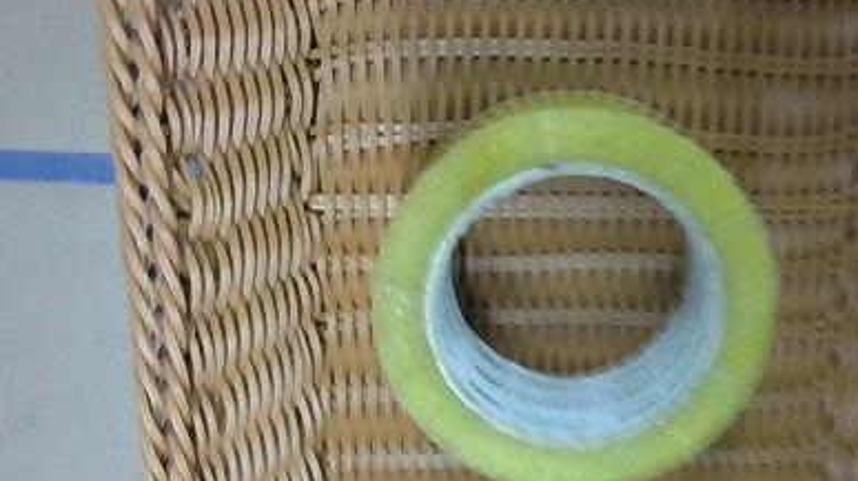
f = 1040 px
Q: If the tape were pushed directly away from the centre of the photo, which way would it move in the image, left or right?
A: Right.
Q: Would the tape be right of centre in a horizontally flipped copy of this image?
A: No.
